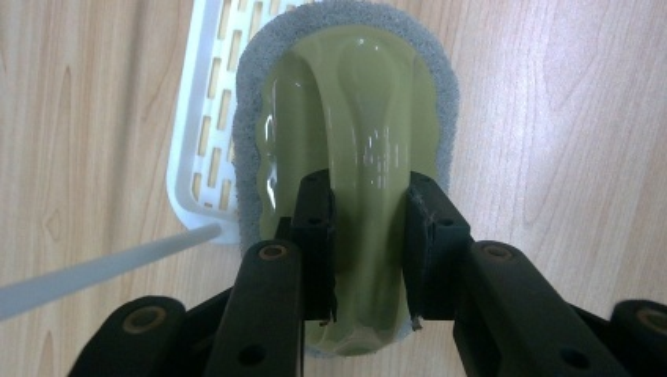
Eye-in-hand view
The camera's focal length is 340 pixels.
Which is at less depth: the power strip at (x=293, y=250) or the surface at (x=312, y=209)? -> not in this picture
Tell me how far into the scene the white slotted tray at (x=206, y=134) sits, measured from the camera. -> 18.8 cm
